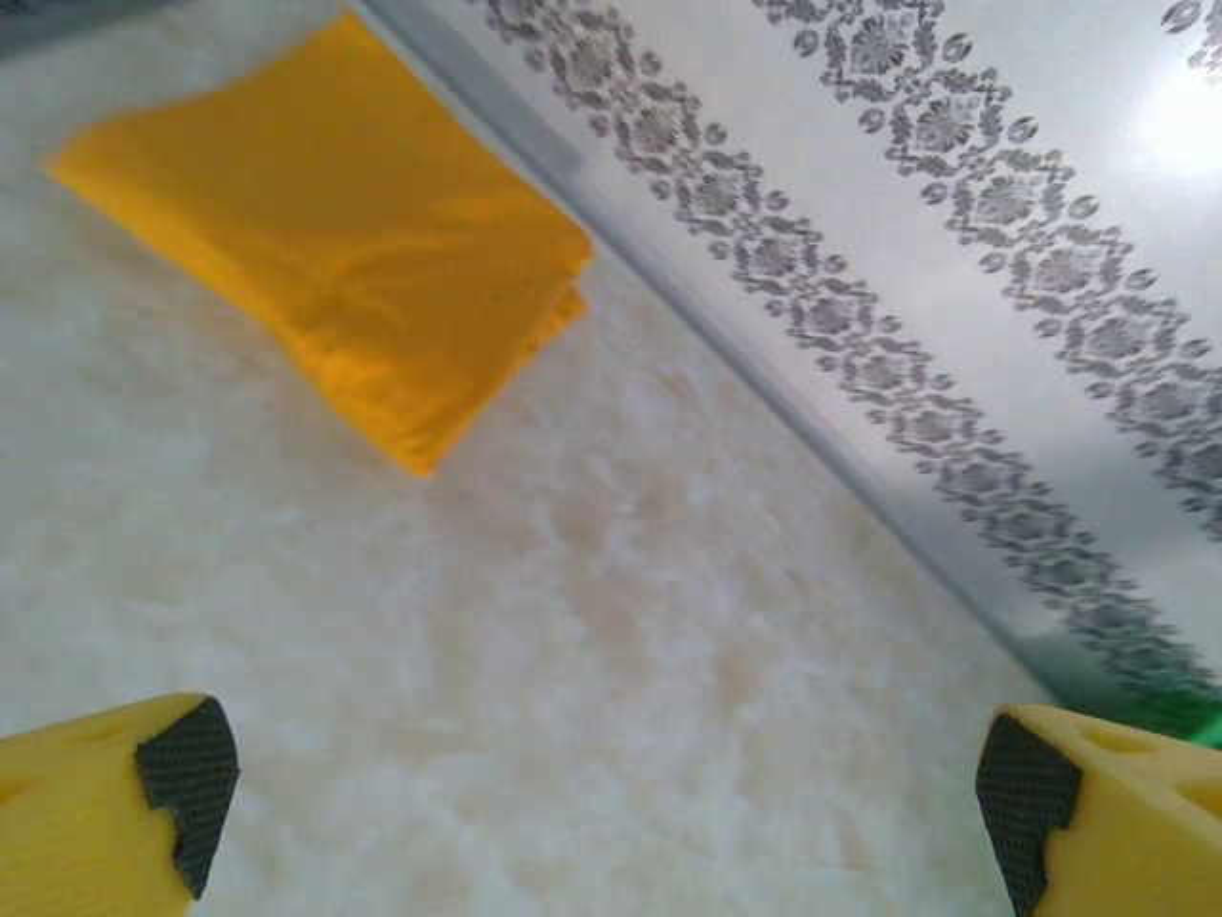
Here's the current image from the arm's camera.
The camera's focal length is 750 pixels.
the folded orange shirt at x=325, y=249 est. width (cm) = 20
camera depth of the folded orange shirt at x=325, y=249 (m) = 0.35
